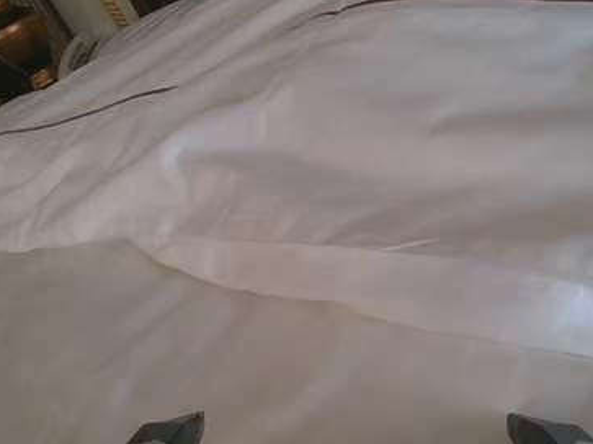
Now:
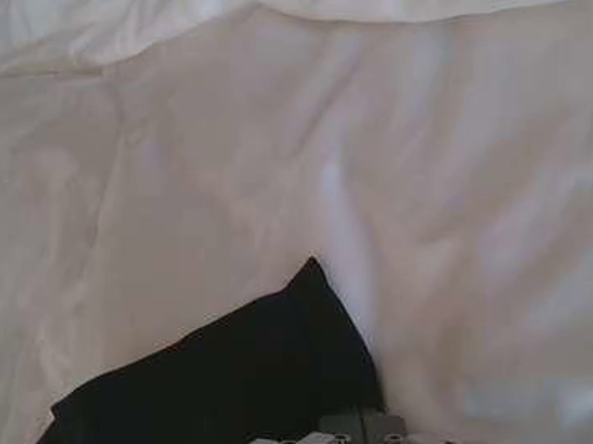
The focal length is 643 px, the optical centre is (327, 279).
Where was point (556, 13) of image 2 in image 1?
[304, 305]
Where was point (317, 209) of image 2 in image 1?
[102, 416]
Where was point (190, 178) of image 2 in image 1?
[15, 369]
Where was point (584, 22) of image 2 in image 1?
[316, 315]
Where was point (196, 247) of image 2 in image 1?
out of view
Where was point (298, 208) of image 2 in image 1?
[88, 411]
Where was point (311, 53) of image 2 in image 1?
[149, 289]
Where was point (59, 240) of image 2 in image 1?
out of view
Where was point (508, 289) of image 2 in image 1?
out of view
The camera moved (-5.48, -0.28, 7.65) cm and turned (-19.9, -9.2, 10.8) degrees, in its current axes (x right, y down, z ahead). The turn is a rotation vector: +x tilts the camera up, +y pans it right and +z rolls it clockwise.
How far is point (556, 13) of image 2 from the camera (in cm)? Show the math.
Same point in image 1: (304, 305)
Lens distortion: small
With the camera's turn undone = (304, 305) rotated by (19.9, 9.2, -10.8) degrees = (393, 69)
Shift in x = 393 - 556 = -163 px
Pixels from centre = 393 - 327 = 66 px
Depth = (focal length · move right - pixels from centre · move ahead) / shift = (643 · (-5.48) - 66 · 7.65) / (-163) = (-3523.64 - 504.9) / (-163) = -4028.54 / (-163) = 24.7 cm
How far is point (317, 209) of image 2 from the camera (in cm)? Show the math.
Same point in image 1: (102, 416)
Lens distortion: small
With the camera's turn undone = (102, 416) rotated by (19.9, 9.2, -10.8) degrees = (223, 218)
Shift in x = 223 - 317 = -94 px
Pixels from centre = 223 - 327 = -104 px
Depth = (focal length · move right - pixels from centre · move ahead) / shift = (643 · (-5.48) - (-104) · 7.65) / (-94) = (-3523.64 - (-795.6)) / (-94) = -2728.04 / (-94) = 29.0 cm
